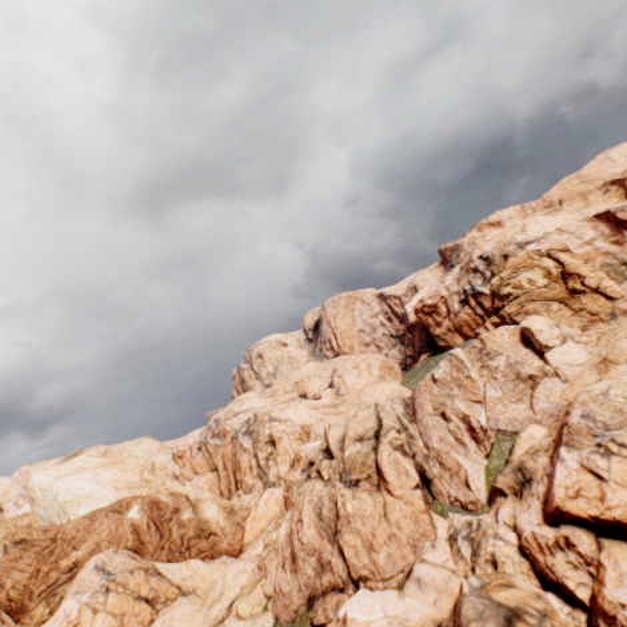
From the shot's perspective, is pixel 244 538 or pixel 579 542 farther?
pixel 244 538

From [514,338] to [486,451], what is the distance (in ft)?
24.5

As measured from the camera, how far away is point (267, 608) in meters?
29.4

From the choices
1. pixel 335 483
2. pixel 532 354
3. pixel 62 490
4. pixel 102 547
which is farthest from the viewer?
pixel 62 490

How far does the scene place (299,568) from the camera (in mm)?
25980

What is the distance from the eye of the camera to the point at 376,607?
20.7 m

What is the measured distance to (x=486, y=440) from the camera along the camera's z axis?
24.2m

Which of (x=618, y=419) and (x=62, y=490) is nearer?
(x=618, y=419)

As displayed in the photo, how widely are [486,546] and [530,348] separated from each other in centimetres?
1167

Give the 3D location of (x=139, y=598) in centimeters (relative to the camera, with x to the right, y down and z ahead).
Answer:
(-1483, 2440, 3836)

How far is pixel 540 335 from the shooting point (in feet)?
81.3

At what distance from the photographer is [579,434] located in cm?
1808

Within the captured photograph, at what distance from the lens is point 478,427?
24155 millimetres

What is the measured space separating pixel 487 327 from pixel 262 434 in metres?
51.5

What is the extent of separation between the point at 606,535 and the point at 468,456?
27.0ft

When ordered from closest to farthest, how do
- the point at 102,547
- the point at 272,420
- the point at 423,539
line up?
1. the point at 423,539
2. the point at 102,547
3. the point at 272,420

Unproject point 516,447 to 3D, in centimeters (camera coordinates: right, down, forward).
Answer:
(1088, 713, 2260)

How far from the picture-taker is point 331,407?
8008cm

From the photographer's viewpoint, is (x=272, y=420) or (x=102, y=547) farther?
(x=272, y=420)

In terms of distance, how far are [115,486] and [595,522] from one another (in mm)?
55045

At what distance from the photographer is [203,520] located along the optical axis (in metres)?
51.7

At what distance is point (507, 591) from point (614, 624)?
12.1 feet

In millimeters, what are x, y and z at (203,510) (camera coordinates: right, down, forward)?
(-13134, 23692, 53162)
